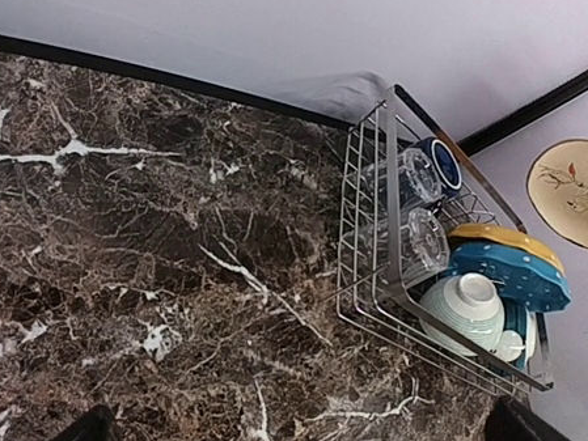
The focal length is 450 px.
Question: depth check: point column 43, row 230 vs point column 206, row 45, which is farther
Answer in a sentence.
Answer: Point column 206, row 45 lies farther out.

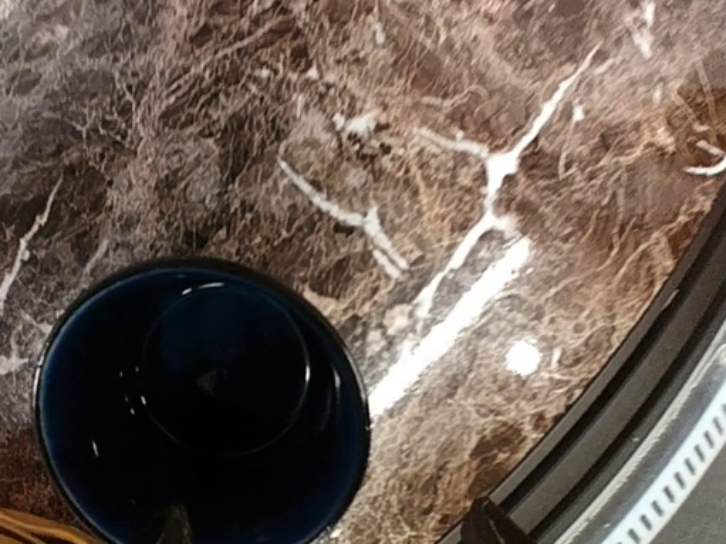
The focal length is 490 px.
Question: depth check: point column 88, row 301 vs point column 703, row 101, which is farther
Answer in a sentence.
Answer: Point column 703, row 101 lies farther out.

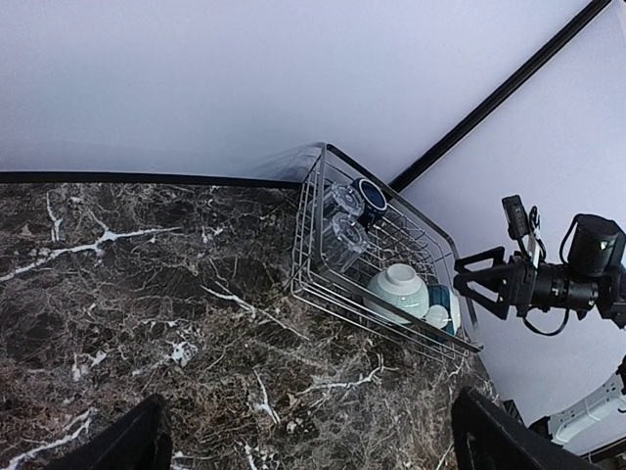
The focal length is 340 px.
Question: depth check: point column 319, row 437 vs point column 534, row 43, which is farther
Answer in a sentence.
Answer: Point column 534, row 43 lies farther out.

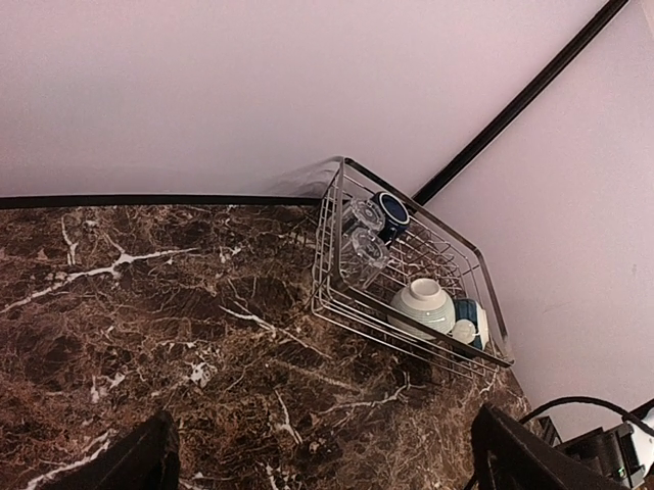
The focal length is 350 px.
Question: depth check: point column 249, row 229 vs point column 245, row 298, which is farther
Answer in a sentence.
Answer: Point column 249, row 229 lies farther out.

